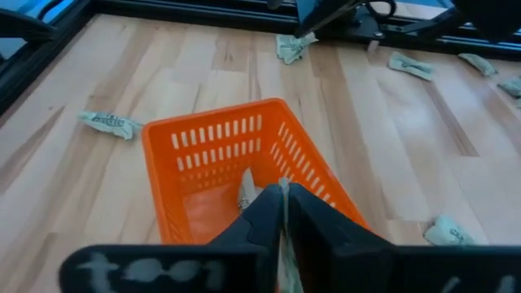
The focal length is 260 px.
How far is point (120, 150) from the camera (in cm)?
24.0
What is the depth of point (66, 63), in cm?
30.7
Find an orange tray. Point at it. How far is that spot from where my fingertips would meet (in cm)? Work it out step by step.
Where the fingertips would meet: at (287, 195), depth ≈ 11.0 cm
Orange tray: at (203, 146), depth ≈ 21.8 cm
Ahead = object depth - fingertip depth = 21.8 - 11.0 = 10.8 cm
Right of the fingertips ≈ -5.9 cm
Down from the fingertips ≈ -2.2 cm
Distance = sqrt(ahead^2 + right^2 + down^2) = sqrt(10.8^2 + (-5.9)^2 + (-2.2)^2) = 12.5 cm
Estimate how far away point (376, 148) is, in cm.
27.7
